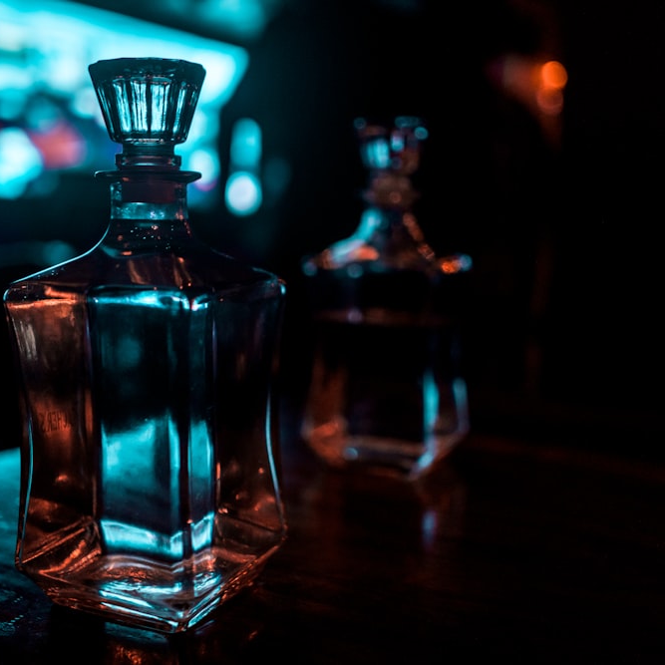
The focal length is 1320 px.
(1) Quick check: width of the faceted stopper top located at (x=148, y=106)?
A. 3.1 inches
B. 5.6 inches
C. 1.0 inches
D. 1.8 inches
Solution: D. 1.8 inches
